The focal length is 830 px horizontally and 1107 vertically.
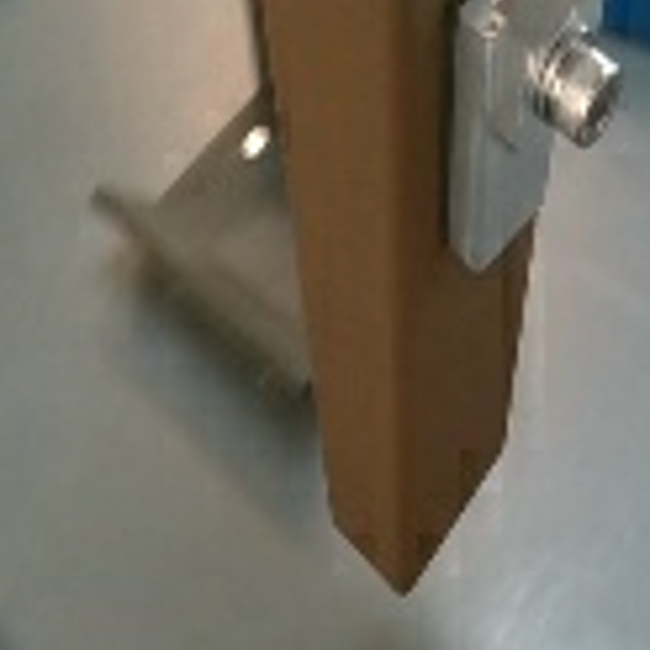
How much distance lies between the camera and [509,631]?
30.0 centimetres

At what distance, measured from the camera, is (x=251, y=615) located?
0.311 metres

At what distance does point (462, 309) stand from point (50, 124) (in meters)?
0.321

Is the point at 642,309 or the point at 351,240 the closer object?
the point at 351,240

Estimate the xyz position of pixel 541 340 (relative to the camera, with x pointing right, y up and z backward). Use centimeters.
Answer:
(9.5, -0.5, -35.4)

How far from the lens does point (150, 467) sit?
1.119 feet

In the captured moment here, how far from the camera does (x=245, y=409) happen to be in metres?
0.350

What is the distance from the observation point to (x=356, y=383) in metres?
0.175

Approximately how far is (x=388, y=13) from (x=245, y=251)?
0.268 metres

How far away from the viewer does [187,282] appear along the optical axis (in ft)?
1.110

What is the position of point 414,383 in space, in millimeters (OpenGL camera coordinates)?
(19, -9, -168)

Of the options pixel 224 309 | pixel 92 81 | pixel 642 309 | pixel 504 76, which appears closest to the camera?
pixel 504 76

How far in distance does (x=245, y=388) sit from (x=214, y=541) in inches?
2.09

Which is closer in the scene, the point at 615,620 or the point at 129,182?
the point at 615,620

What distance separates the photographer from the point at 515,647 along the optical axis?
0.297 m

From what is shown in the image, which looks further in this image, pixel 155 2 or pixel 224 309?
pixel 155 2

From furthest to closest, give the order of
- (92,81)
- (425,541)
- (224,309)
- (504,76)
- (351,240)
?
(92,81) > (224,309) > (425,541) > (351,240) > (504,76)

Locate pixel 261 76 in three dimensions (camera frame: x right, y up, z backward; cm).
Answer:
(-3.1, 9.3, -41.4)

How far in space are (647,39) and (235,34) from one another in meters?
0.222

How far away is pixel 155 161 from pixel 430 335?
0.280 meters

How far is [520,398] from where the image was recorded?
1.121ft

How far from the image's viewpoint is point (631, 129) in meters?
0.405
